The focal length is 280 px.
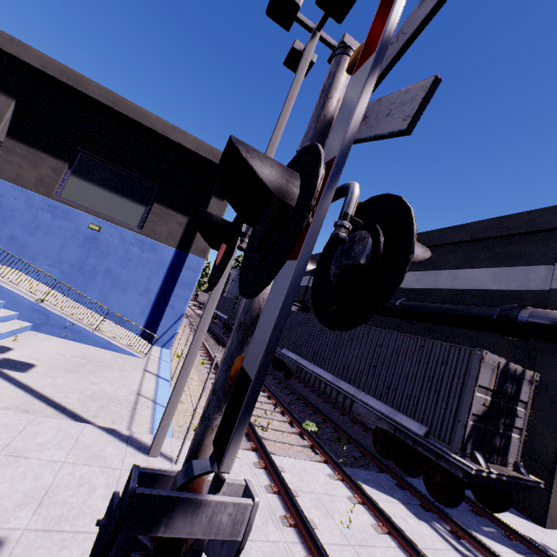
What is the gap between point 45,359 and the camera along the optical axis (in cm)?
795

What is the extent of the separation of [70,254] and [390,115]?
51.7ft

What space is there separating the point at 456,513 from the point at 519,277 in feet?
29.7

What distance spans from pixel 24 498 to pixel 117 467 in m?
1.25

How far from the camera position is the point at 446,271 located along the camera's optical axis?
47.5 ft

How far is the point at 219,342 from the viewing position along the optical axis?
22312 mm

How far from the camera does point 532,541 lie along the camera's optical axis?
659 centimetres

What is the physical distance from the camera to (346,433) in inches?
393

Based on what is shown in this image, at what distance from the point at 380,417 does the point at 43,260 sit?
15.6 m

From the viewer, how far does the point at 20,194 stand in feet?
41.3

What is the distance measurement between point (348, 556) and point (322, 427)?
246 inches

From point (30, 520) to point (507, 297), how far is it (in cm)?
1494

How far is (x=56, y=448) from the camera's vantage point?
4.46 m

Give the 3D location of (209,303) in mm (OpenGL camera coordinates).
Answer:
(-1368, -491, -5508)

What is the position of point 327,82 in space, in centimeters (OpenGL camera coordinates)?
(37, 148, -210)

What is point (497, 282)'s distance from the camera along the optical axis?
12.0 metres

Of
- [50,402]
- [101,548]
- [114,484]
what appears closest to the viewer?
[101,548]

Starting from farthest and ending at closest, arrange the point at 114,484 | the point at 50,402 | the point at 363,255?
the point at 50,402 → the point at 114,484 → the point at 363,255

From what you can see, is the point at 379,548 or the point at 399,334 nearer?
the point at 379,548

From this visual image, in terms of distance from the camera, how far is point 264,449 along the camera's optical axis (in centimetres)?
646

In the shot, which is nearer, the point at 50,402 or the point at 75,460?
the point at 75,460

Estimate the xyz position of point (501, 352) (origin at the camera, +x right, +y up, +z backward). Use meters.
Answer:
(8.77, -2.89, -10.94)
